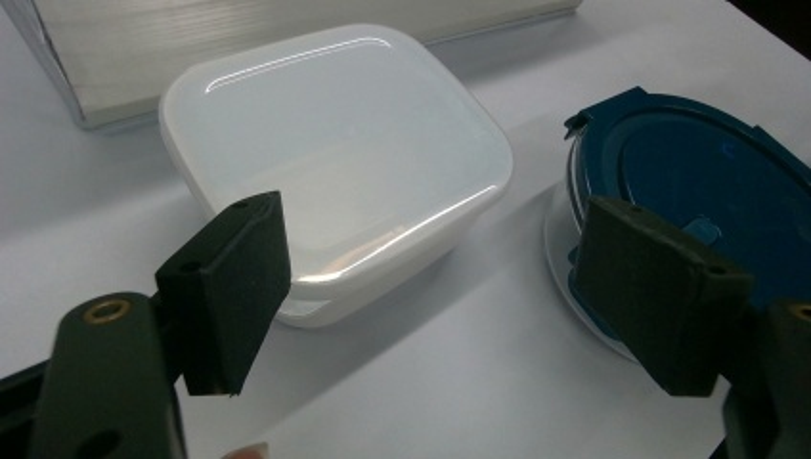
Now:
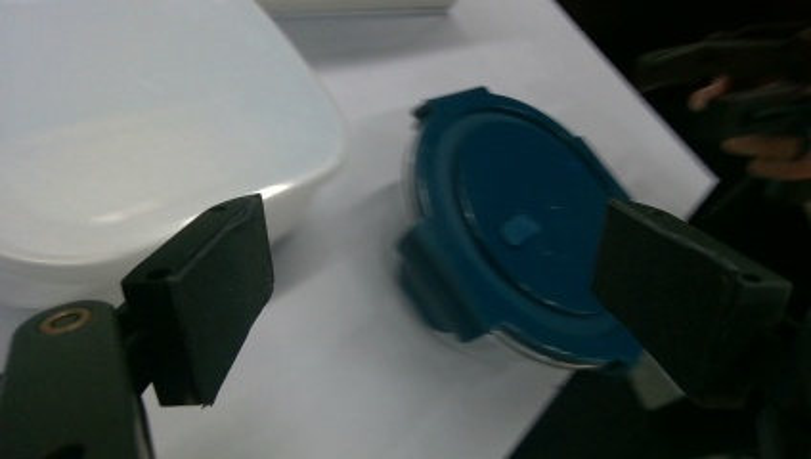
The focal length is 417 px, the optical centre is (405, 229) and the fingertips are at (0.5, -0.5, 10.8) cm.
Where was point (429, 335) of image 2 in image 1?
[595, 343]
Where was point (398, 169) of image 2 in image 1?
[562, 182]
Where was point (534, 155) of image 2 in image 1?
[707, 154]
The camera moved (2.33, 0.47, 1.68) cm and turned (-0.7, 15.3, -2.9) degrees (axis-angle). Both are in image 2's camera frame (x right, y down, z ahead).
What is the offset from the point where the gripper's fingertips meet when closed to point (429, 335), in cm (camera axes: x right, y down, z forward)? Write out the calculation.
Same point in image 1: (595, 343)
Lens distortion: small
With the camera's turn undone = (595, 343) rotated by (0.7, -15.3, 2.9) degrees = (467, 335)
Parallax in x = 467 - 429 = 38 px
Pixels from centre = 467 - 405 = 62 px
Depth = (focal length * move right - pixels from centre * move ahead) / parallax = (417 * 2.33 - 62 * 1.68) / 38 = (971.61 - 104.16) / 38 = 867.45 / 38 = 22.8 cm
Right of the camera = (x - centre x) * depth / focal length = (429 - 405) * 22.8 / 417 = 1.3 cm
Down from the camera = (y - centre y) * depth / focal length = (335 - 229) * 22.8 / 417 = 5.8 cm
From the fingertips = (right, down, depth) - fingertips = (1.3, 5.8, 22.8) - (0.5, -0.5, 10.8) = (0.8, 6.3, 12.0) cm
Would the fingertips close on that exact spot? no
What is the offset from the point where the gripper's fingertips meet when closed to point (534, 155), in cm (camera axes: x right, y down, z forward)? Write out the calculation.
Same point in image 1: (707, 154)
Lens distortion: small, but the shift is too small to rely on once the turn is undone
Depth ~ 22.1 cm
Right of the camera = (x - centre x) * depth / focal length = (534 - 405) * 22.1 / 417 = 6.8 cm
Down from the camera = (y - centre y) * depth / focal length = (155 - 229) * 22.1 / 417 = -3.9 cm
From the fingertips = (right, down, depth) - fingertips = (6.8, -3.9, 22.1) - (0.5, -0.5, 10.8) = (6.3, -3.4, 11.3) cm
Would the fingertips close on that exact spot? no
